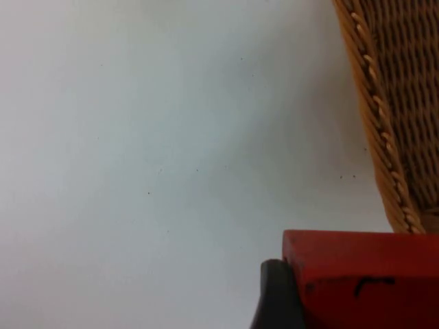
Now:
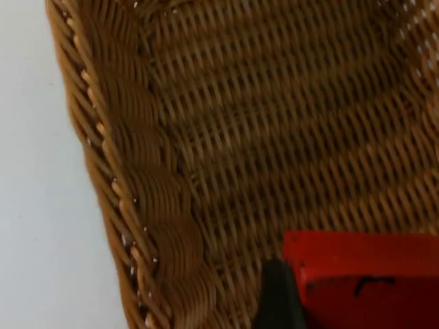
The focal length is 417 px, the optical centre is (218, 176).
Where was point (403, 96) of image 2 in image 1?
out of view
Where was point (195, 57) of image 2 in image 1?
out of view
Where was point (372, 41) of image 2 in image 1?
out of view
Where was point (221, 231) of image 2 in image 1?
[393, 75]
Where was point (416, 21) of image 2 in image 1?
out of view
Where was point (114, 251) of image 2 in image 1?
[354, 55]
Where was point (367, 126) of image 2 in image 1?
out of view
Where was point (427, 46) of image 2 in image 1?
out of view
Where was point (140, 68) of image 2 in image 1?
out of view
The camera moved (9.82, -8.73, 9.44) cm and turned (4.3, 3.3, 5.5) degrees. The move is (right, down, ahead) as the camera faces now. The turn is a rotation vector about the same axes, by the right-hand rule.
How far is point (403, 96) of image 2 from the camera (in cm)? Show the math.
Match in image 1: out of view, so can't triangulate
Depth ~ 23.2 cm
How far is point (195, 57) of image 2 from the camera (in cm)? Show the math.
Match in image 1: out of view, so can't triangulate
Depth ~ 23.2 cm
